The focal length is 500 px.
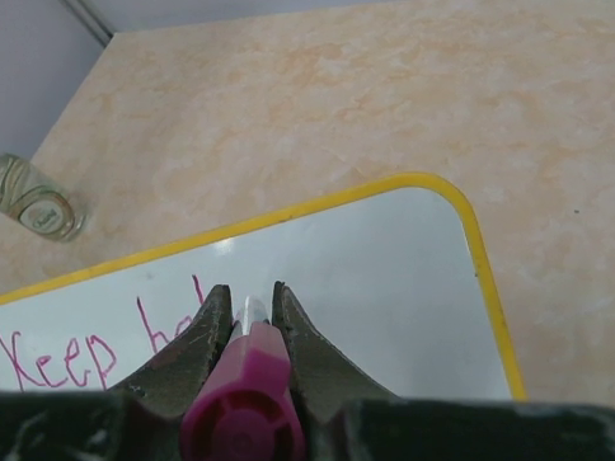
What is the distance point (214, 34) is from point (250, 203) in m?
0.331

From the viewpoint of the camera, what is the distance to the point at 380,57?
56.0cm

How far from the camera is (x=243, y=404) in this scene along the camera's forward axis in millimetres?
66

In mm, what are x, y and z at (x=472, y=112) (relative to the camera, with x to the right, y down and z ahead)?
(153, -111, 477)

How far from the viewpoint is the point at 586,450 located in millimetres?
39

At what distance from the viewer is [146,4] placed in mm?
782

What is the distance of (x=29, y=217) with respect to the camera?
55.2 cm

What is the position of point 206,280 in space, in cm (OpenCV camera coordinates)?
(-4.9, 2.4, 23.9)

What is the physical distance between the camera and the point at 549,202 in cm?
40.6

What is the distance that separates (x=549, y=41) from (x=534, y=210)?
186mm

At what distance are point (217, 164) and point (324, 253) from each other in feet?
1.251

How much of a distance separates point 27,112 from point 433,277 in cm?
79.9

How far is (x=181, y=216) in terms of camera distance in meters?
0.556

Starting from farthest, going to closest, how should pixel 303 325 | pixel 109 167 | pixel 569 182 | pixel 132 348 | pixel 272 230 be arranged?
1. pixel 109 167
2. pixel 569 182
3. pixel 132 348
4. pixel 272 230
5. pixel 303 325

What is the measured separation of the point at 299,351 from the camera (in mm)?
98

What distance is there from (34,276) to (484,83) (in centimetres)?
56.4

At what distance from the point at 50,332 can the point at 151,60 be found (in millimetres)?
590

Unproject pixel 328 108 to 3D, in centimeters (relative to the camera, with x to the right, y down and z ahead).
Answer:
(2.2, -13.4, 55.1)

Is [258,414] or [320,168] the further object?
[320,168]

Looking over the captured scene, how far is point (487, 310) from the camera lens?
210 millimetres

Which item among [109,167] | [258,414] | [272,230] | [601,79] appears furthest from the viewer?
[109,167]

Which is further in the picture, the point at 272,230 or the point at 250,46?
the point at 250,46

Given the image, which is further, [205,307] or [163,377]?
[205,307]
